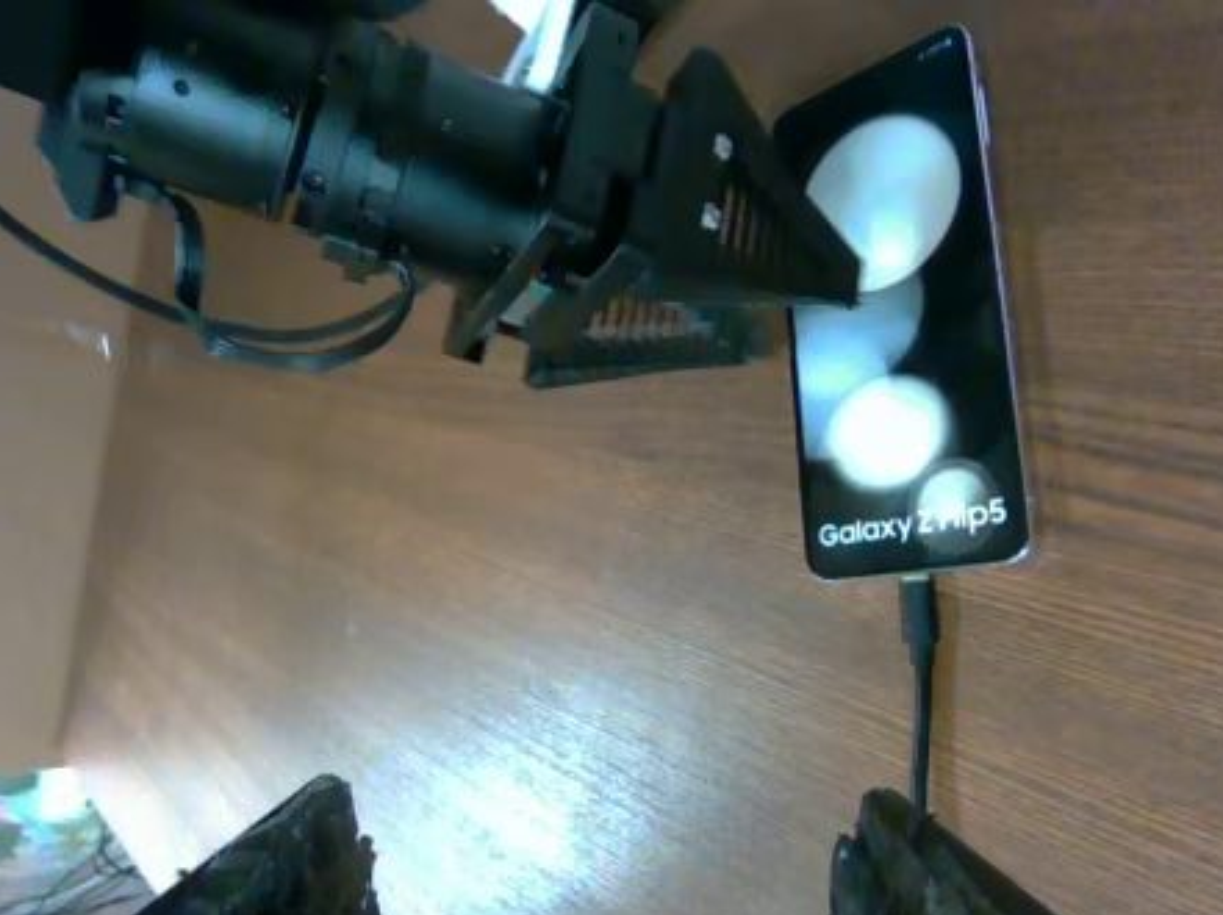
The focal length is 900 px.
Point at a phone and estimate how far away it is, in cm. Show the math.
Location: (911, 456)
Endpoints: (871, 67), (921, 572)
Size in the image = sqrt((921 - 871)^2 + (572 - 67)^2) = 507 px
True size ≈ 16.5 cm
Depth = focal length * true size / size in the image = 900 * 16.5 / 507 = 29.3 cm
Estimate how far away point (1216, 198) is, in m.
0.227
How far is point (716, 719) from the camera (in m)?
0.317
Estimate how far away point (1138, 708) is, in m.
0.227
